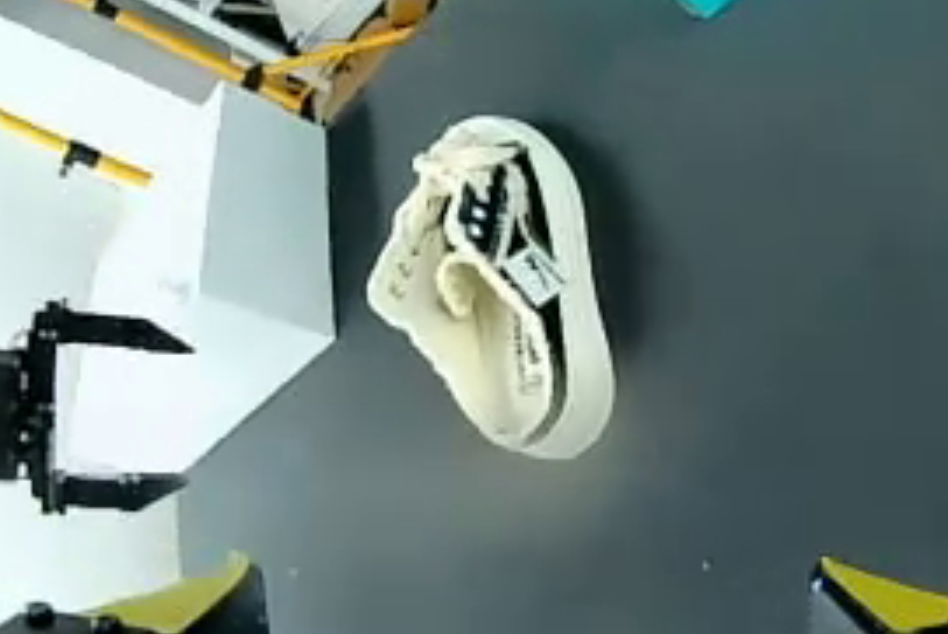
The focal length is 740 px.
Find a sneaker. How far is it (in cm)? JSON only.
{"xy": [515, 257], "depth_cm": 42.7}
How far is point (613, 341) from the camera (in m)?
0.441
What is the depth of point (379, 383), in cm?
58.4
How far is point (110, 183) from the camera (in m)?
1.962
